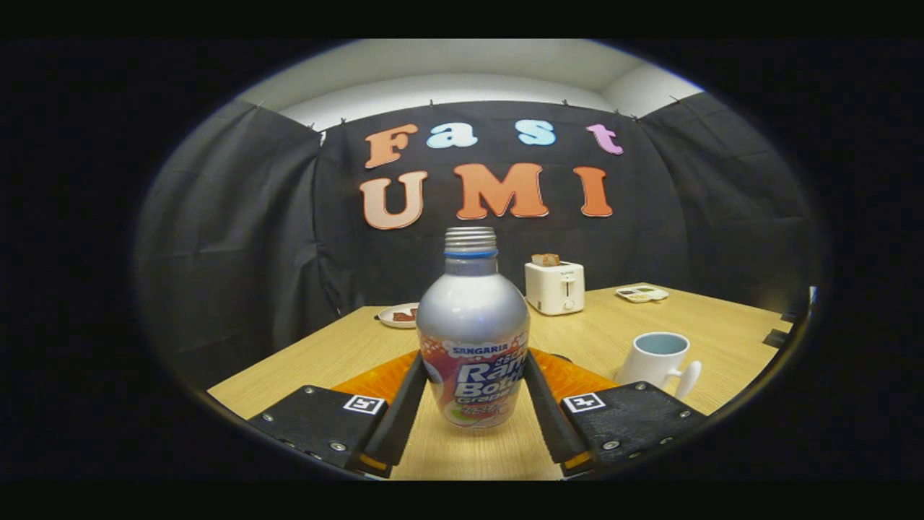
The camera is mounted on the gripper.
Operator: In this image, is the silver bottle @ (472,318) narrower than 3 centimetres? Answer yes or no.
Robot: No.
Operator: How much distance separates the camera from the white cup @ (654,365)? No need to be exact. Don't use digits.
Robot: Eighteen centimetres.
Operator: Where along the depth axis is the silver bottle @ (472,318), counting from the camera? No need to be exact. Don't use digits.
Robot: Ten centimetres.
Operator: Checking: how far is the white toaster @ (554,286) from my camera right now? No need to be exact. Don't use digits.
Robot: Fifty-eight centimetres.
